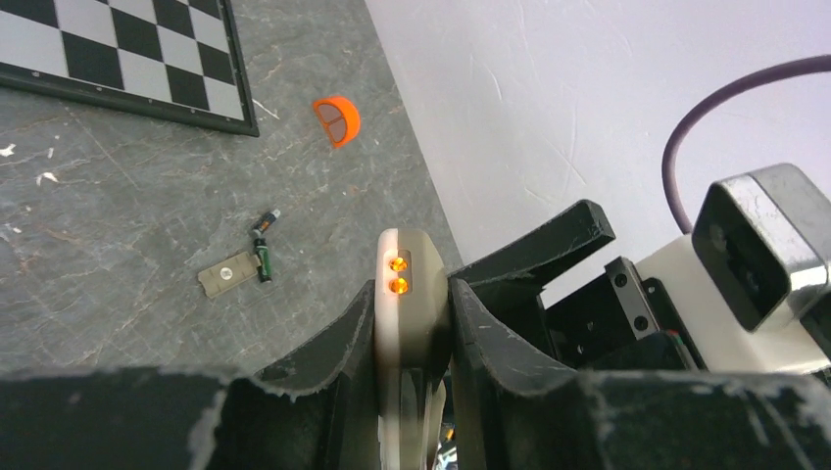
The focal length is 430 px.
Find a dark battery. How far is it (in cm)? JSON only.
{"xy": [264, 271], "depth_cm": 40.1}
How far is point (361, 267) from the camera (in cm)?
54.1
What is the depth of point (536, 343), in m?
0.20
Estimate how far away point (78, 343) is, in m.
0.27
